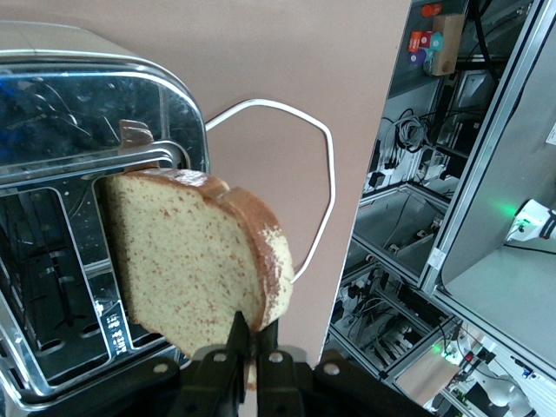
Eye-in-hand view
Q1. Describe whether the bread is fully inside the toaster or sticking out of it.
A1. The bread is sticking out of the toaster slot.

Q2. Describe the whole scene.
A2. A black gripper is at a slice of bread that sticks out of a shiny metal toaster on a pinkish-beige tabletop. A white cord curves across the surface behind the bread. To the right, beyond the table edge, there is a metal frame with cables and equipment, along with a few small green lights.

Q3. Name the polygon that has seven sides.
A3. A heptagon

Q4. Which of these two is further from the camera: the bread at (191, 252), the spot at (516, 208)?
A4. The spot at (516, 208).

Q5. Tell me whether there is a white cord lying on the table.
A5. Yes, a white cord curves across the tabletop.

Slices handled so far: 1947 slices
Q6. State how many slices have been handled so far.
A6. 1947 slices

Q7. Which is closer to where the photo was taken from, the spot at (49, 403) or the spot at (34, 173)?
A7. The spot at (34, 173).

